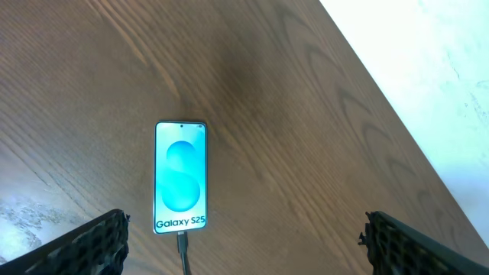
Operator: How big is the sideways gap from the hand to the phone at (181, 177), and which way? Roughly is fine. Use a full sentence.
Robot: The side-to-side move that centers the gripper on the phone at (181, 177) is 3 inches to the left.
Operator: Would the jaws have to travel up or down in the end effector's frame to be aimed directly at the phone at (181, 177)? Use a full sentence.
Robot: For pointing at the phone at (181, 177), the required vertical shift in the gripper's own frame is down.
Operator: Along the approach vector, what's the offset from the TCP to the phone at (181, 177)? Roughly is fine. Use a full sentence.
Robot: Along the tool axis, the phone at (181, 177) sits beyond the tool tip by 8 inches.
